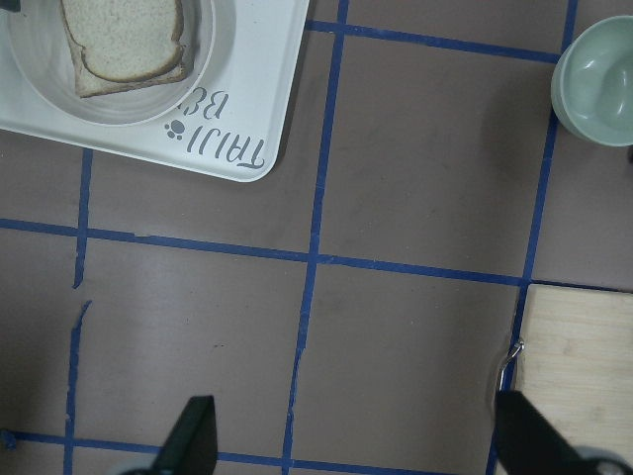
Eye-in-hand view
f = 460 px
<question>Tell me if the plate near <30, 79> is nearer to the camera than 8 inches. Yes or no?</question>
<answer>no</answer>
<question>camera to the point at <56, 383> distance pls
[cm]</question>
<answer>50.1 centimetres</answer>
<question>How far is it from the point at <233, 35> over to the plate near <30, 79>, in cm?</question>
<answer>21.1 centimetres</answer>
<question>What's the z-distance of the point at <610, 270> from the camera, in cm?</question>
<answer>50.9 centimetres</answer>
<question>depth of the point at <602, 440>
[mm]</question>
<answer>518 millimetres</answer>
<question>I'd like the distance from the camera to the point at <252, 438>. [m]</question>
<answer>0.521 metres</answer>
